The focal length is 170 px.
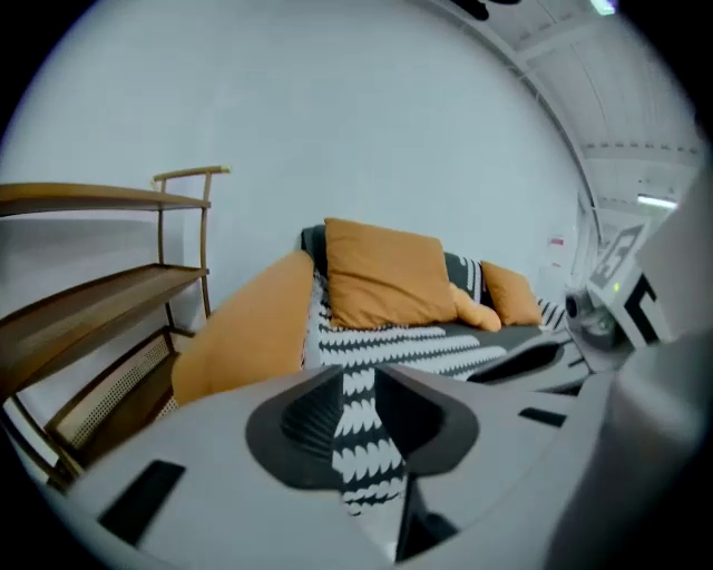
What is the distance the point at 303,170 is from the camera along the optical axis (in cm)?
56.4

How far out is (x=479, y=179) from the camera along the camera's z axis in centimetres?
75.5

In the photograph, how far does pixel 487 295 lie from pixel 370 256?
2.503 ft

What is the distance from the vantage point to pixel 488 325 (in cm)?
55.5

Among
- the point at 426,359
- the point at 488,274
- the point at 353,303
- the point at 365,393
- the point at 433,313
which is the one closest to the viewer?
the point at 365,393

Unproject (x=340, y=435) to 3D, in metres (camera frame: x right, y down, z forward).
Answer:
(-0.027, 0.205, 0.181)

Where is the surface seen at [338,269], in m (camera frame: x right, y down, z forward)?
(-0.066, -0.044, 0.493)

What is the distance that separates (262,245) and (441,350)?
0.725 meters

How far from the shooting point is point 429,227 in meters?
0.770

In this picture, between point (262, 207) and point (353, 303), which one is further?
point (262, 207)

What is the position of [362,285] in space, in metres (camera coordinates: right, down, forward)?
(0.007, 0.002, 0.485)

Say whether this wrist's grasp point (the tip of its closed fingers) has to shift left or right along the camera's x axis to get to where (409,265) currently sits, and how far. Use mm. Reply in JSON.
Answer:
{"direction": "right", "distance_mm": 161}

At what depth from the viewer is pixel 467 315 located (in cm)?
57.1

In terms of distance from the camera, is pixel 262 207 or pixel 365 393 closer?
pixel 365 393

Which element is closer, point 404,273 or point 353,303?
point 353,303

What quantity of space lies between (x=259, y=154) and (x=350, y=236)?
1.651 ft

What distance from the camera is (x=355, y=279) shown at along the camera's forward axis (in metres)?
0.487

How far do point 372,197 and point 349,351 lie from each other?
609mm

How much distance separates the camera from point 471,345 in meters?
0.433

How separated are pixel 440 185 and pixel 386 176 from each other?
0.296 metres

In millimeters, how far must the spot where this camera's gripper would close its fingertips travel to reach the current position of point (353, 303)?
349

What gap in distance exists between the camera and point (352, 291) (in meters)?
0.473

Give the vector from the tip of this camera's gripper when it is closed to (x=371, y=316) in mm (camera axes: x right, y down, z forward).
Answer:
(23, 35, 349)

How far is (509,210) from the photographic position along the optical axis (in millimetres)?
876

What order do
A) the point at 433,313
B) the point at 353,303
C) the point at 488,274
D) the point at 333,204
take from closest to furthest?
the point at 353,303 < the point at 433,313 < the point at 333,204 < the point at 488,274

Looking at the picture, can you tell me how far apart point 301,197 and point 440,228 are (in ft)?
2.204

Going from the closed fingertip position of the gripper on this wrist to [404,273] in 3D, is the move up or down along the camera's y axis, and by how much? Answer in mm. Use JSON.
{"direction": "up", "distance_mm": 92}
